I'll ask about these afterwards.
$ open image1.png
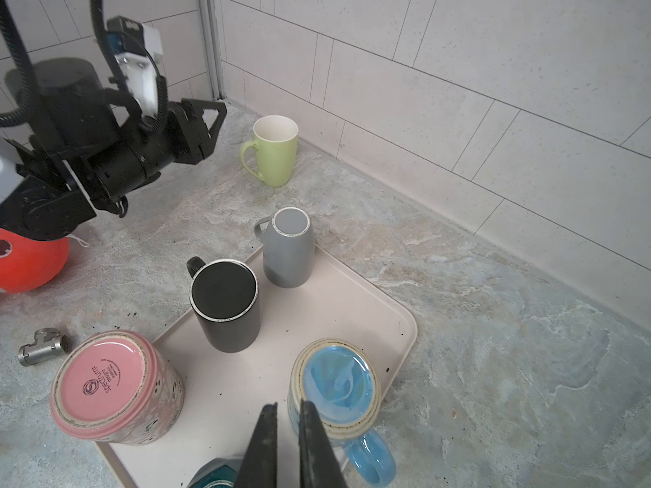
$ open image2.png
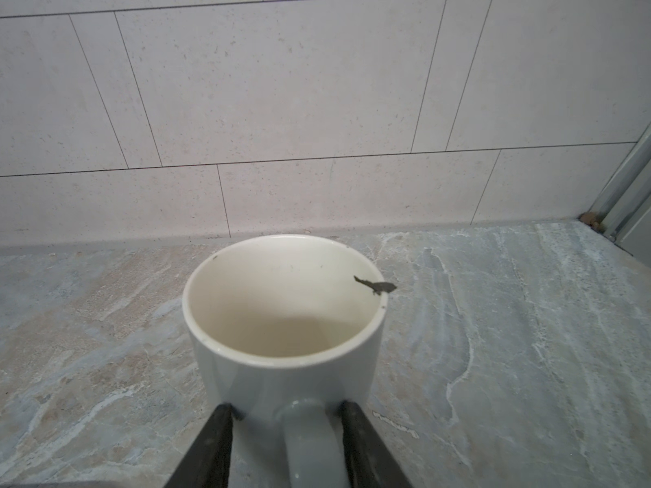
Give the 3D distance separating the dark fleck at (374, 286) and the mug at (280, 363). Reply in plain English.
The distance from the dark fleck at (374, 286) to the mug at (280, 363) is 5.2 cm.

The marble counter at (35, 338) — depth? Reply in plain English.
The estimated depth of the marble counter at (35, 338) from the camera is 19.1 cm.

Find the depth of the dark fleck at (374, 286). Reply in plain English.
The distance from the camera to the dark fleck at (374, 286) is 11.4 cm.

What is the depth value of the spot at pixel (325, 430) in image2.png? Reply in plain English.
The picture puts the spot at pixel (325, 430) in image2.png at a depth of 7.2 cm.

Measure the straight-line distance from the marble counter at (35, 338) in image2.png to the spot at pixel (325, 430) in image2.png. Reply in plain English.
The 3D distance between the marble counter at (35, 338) in image2.png and the spot at pixel (325, 430) in image2.png comes to 27.0 cm.

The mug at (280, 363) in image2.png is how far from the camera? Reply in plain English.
Measured from the camera, the mug at (280, 363) in image2.png is 7.6 cm away.

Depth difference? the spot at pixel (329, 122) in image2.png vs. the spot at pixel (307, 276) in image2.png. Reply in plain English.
The spot at pixel (329, 122) in image2.png sits deeper in the scene than the spot at pixel (307, 276) in image2.png, by 16.1 cm.

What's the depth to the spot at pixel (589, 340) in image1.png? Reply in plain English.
In camera coordinates, the spot at pixel (589, 340) in image1.png has a depth of 47.1 cm.

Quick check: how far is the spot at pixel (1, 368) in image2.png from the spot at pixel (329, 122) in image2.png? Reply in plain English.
The estimated distance from the spot at pixel (329, 122) in image2.png to the spot at pixel (1, 368) in image2.png is 34.4 cm.

